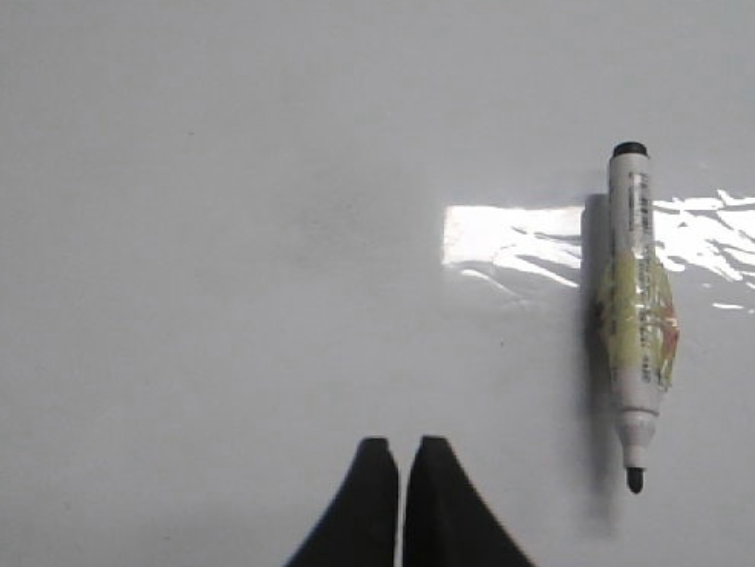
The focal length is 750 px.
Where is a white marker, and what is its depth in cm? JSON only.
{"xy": [639, 327], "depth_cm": 26.2}
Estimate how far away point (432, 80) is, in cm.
32.7
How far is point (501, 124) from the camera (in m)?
0.320
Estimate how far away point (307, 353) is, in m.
0.279
